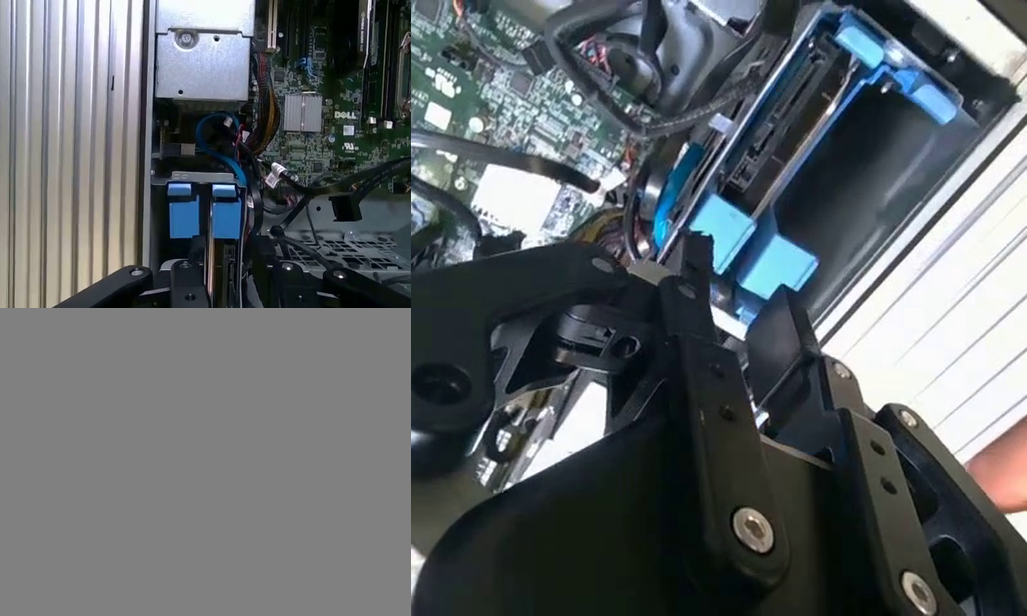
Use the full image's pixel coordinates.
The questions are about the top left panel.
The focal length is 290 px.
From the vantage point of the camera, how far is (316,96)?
33.6cm

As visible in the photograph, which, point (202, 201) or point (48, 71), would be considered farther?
point (48, 71)

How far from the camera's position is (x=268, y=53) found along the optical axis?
33.7cm

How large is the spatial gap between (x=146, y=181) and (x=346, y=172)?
0.259 metres

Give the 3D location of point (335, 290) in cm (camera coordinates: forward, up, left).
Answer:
(10.4, -4.9, -4.7)

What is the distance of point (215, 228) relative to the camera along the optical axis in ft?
0.679

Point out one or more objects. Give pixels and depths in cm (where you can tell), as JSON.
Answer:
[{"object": "grey drive cage", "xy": [191, 176], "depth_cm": 20.7}, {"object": "blue cable", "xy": [198, 131]}, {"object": "disk", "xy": [224, 267], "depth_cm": 21.5}, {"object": "connector", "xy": [345, 208], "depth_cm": 15.3}]

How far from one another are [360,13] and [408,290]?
24.0 cm

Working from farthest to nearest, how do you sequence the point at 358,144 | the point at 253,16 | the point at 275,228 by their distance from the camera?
the point at 358,144 > the point at 275,228 > the point at 253,16

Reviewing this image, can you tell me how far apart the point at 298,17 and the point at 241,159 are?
0.191 metres

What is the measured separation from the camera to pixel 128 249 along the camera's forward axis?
36.4 cm

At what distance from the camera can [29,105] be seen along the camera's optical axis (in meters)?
0.354

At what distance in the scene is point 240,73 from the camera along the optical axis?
195 mm

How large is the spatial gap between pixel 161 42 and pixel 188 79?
0.030 m

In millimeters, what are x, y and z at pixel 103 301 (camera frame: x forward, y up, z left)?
(88, -46, 32)

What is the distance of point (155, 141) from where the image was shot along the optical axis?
21.5cm

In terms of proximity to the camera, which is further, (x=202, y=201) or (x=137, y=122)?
(x=137, y=122)

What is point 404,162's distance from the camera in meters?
0.201
